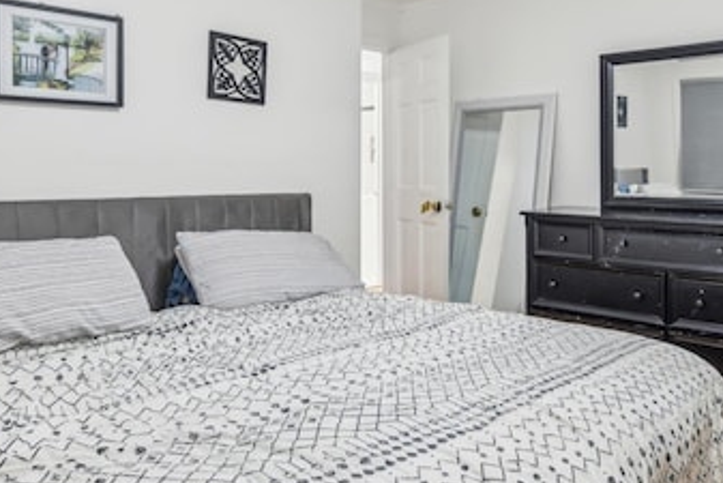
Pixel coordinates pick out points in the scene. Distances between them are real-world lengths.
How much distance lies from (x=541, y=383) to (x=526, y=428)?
0.29 meters

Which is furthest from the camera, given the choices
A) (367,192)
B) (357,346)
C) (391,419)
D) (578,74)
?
(367,192)

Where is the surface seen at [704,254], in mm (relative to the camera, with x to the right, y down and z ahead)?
(1567, 57, 3045)

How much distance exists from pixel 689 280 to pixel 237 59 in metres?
2.40

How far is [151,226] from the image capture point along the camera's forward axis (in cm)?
302

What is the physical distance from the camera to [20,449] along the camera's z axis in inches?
54.3

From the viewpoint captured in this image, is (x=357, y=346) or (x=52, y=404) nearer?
(x=52, y=404)

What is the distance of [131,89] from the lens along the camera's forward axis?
3058 millimetres

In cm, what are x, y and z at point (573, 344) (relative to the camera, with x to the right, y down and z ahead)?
(63, 30, 203)

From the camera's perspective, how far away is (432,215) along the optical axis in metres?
4.56

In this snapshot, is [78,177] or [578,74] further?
[578,74]

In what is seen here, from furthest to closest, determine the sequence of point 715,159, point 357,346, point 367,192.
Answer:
point 367,192 > point 715,159 > point 357,346

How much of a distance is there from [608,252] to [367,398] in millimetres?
2160

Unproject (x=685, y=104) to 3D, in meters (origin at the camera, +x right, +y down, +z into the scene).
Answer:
(1.68, -0.71, 3.40)

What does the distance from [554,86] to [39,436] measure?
345 centimetres

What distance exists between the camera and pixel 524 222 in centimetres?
393

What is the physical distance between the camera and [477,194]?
14.8 feet

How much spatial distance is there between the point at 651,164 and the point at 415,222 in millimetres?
1650

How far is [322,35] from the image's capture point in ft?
12.4

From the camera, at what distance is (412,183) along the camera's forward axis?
184 inches

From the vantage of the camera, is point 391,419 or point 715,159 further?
point 715,159

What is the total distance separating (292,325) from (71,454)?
108 centimetres

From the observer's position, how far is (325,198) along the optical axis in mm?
3875
